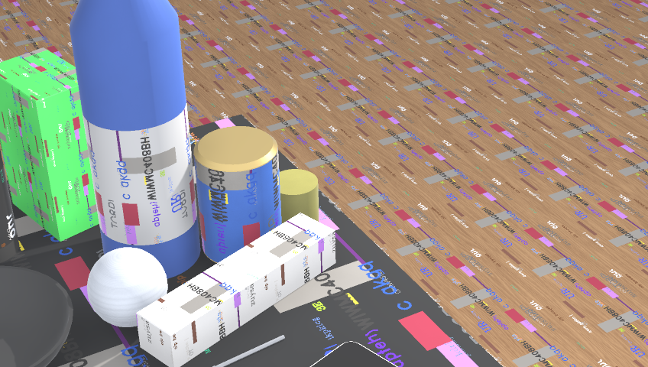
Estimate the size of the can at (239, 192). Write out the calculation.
True span ≈ 10.7 cm
Opposite edges: (233, 126), (244, 245)
Apparent span = sqrt((244 - 233)^2 + (245 - 126)^2) = 120 px
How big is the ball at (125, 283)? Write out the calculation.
True span ≈ 6.4 cm
Opposite edges: (98, 313), (152, 255)
Apparent span = sqrt((152 - 98)^2 + (313 - 255)^2) = 79 px
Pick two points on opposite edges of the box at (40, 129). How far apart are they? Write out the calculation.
True span ≈ 17.7 cm
Opposite edges: (29, 52), (58, 239)
Apparent span = sqrt((58 - 29)^2 + (239 - 52)^2) = 189 px
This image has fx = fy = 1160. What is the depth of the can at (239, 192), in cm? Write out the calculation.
Distance = focal length * true span / apparent span = 1160 * 10.7 / 120 = 103.4 cm
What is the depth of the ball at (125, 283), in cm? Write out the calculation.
Distance = focal length * true span / apparent span = 1160 * 6.4 / 79 = 94.0 cm
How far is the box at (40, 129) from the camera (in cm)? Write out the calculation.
Distance = focal length * true span / apparent span = 1160 * 17.7 / 189 = 108.6 cm
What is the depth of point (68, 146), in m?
1.05
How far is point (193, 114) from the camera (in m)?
2.52
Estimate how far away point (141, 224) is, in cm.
99.6
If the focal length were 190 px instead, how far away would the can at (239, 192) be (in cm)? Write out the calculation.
Distance = focal length * true span / apparent span = 190 * 10.7 / 120 = 16.9 cm
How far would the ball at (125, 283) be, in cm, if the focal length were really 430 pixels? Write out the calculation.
Distance = focal length * true span / apparent span = 430 * 6.4 / 79 = 34.8 cm
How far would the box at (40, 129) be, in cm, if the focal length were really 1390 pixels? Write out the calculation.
Distance = focal length * true span / apparent span = 1390 * 17.7 / 189 = 130.2 cm
